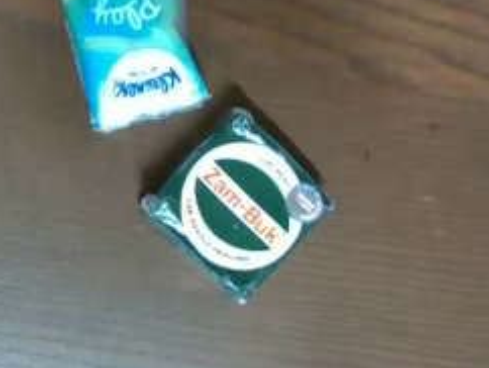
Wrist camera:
**Question:** For a two-finger grasp, how wide is the green Zam-Buk tin at <241, 203>?
a: 0.03 metres
b: 0.06 metres
**Answer:** b

